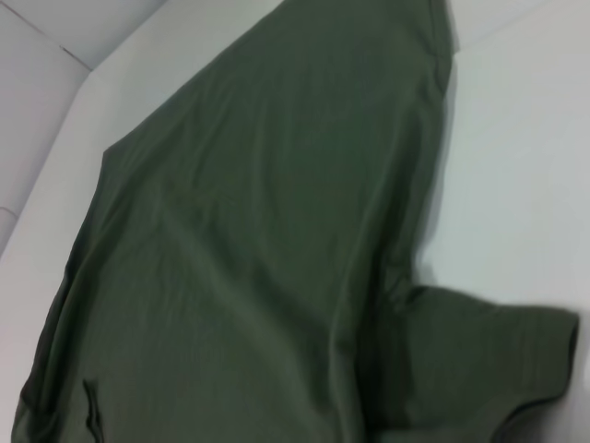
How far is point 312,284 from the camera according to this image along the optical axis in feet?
1.142

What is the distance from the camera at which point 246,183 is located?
1.577 feet

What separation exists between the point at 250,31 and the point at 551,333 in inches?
21.18

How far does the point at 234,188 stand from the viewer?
492 millimetres

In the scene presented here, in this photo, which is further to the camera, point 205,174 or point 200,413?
point 205,174

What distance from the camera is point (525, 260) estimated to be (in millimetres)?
259

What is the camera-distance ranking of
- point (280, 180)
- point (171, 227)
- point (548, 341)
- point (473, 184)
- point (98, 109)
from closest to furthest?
1. point (548, 341)
2. point (473, 184)
3. point (280, 180)
4. point (171, 227)
5. point (98, 109)

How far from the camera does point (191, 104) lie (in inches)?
26.64

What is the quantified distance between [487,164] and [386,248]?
71 millimetres

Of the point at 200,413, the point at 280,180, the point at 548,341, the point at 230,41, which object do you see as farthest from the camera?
the point at 230,41

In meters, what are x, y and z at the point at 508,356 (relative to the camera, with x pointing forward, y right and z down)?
(0.239, 0.088, 0.056)

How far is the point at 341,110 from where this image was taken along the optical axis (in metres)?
0.434

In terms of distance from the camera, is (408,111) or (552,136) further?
(408,111)

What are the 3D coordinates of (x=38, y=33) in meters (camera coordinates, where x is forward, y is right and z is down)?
(1.150, -0.535, -0.388)

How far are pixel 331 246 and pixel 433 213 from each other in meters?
0.072

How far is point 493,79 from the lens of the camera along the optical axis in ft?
1.104

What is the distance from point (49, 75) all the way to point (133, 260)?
770mm

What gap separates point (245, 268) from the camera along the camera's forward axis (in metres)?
0.409

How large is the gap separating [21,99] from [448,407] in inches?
42.89

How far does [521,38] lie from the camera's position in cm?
33.8

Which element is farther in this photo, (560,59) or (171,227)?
(171,227)

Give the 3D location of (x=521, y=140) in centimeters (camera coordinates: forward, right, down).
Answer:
(29.7, 11.6, -4.4)

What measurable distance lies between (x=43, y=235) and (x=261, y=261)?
1.869 ft
